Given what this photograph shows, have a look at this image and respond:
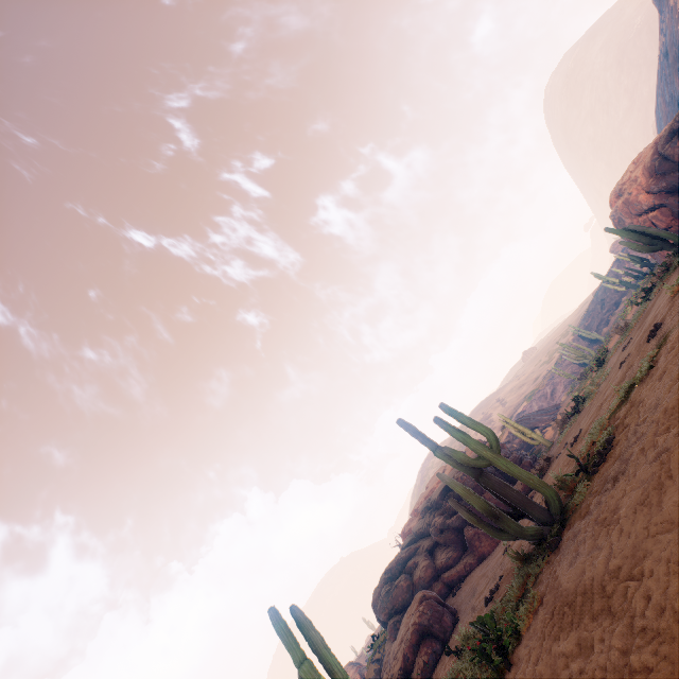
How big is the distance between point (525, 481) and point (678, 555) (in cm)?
488

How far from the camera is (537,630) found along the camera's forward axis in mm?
4348

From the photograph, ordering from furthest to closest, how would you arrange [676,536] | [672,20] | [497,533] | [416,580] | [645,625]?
[672,20] > [416,580] > [497,533] > [676,536] > [645,625]

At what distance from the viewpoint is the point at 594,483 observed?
19.4 ft

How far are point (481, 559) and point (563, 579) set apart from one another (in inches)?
510

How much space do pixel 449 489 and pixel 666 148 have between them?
76.9ft

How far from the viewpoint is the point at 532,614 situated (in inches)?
193

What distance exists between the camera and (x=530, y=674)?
3.73 meters

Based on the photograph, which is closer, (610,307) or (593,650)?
(593,650)

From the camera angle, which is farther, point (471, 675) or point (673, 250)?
point (673, 250)

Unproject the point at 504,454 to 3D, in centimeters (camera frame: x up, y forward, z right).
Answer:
(-661, 1948, 947)

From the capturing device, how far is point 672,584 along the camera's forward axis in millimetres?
2291

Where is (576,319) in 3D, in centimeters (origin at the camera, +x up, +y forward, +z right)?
(423, 7319, 5112)

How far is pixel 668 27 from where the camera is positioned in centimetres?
4503

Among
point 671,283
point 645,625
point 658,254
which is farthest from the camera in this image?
point 658,254

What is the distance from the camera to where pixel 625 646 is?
243cm

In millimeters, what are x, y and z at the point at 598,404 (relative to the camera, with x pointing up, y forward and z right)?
(-2081, 10828, 8273)

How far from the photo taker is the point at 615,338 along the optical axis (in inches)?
901

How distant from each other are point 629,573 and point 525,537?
4189 millimetres

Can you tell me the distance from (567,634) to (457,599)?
42.2 ft

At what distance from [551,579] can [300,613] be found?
5.35 meters

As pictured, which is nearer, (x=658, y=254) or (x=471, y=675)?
(x=471, y=675)

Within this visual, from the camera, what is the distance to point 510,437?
33.4 m
